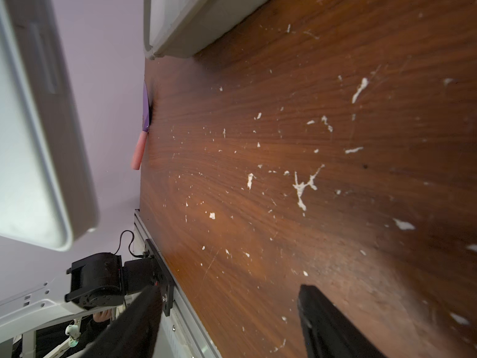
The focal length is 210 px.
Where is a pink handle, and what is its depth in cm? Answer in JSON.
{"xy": [138, 153], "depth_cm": 56.3}
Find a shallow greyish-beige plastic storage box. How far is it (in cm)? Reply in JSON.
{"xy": [185, 21], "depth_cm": 18.9}
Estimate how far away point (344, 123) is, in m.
0.123
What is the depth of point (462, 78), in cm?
8.4
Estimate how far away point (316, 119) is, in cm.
13.9
